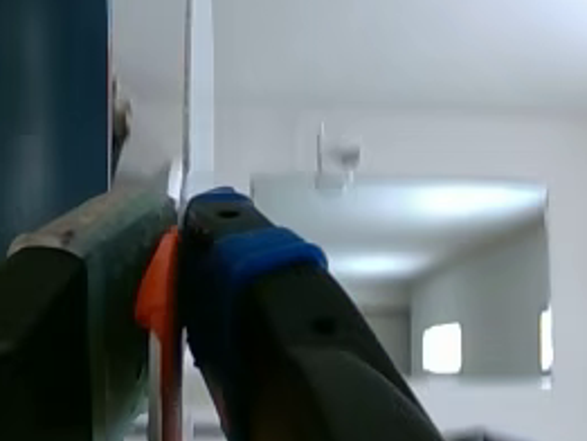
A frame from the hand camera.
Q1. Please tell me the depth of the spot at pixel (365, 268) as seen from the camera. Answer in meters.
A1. 3.11

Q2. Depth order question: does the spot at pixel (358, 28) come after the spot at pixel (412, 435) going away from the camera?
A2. yes

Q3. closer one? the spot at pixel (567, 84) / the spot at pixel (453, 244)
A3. spot at pixel (567, 84)

